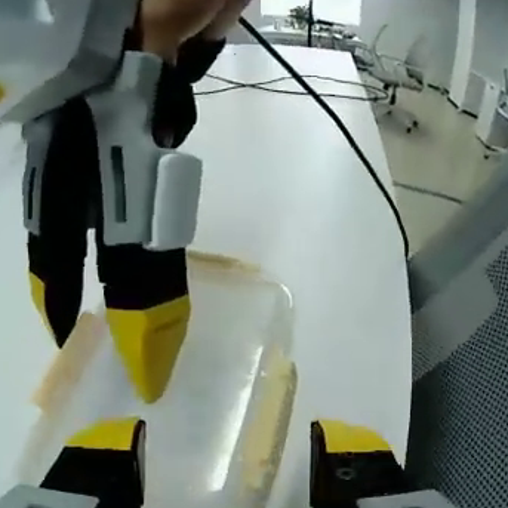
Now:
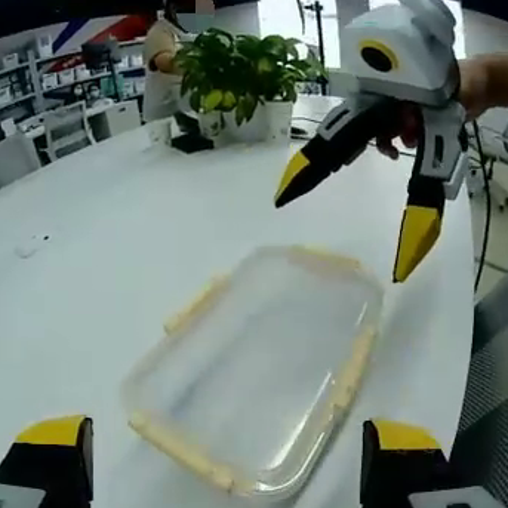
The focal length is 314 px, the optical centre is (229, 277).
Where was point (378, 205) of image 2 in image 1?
[276, 159]
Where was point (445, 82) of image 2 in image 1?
moved
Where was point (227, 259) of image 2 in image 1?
hidden
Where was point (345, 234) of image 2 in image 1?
[241, 205]
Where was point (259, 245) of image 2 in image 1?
hidden
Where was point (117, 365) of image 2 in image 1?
[23, 430]
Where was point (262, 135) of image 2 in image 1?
hidden
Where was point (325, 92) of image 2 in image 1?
hidden
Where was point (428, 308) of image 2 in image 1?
[352, 283]
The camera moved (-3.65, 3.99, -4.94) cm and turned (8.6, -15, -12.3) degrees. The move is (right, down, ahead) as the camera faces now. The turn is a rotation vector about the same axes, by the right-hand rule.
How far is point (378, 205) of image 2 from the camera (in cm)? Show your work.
Same point in image 1: (276, 159)
Lens distortion: too large to triangulate
Estimated depth ~ 44.3 cm
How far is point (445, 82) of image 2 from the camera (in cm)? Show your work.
Same point in image 1: it moved, so can't triangulate
Estimated depth ~ 13.2 cm
